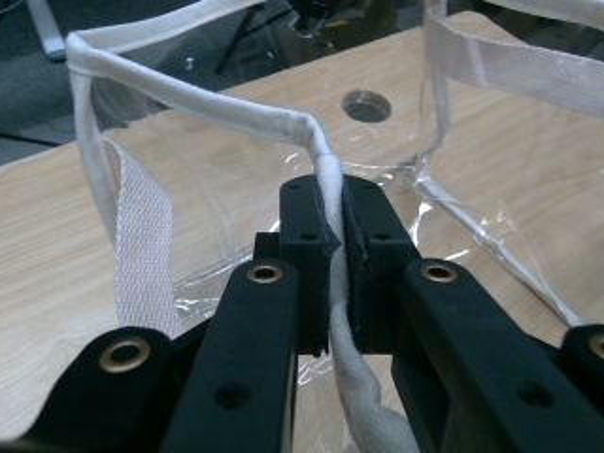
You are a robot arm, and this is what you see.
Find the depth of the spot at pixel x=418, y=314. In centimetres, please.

about 7.3 centimetres

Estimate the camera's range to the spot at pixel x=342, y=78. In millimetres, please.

about 434 millimetres

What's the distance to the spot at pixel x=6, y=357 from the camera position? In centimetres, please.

about 25.2 centimetres

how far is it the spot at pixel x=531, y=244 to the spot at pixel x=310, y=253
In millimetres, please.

about 311 millimetres

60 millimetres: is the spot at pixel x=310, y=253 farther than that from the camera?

yep

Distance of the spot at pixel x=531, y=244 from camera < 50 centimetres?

yep

